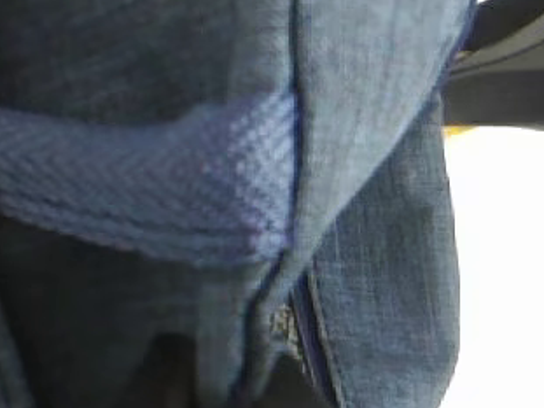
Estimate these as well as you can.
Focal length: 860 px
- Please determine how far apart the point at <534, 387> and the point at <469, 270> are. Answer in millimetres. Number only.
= 75
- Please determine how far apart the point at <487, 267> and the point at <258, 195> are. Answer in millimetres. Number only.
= 430
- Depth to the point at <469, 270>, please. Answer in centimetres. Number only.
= 49.1
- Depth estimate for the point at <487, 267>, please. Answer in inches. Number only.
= 19.8
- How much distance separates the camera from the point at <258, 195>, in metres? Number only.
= 0.091
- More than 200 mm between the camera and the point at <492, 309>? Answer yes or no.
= yes
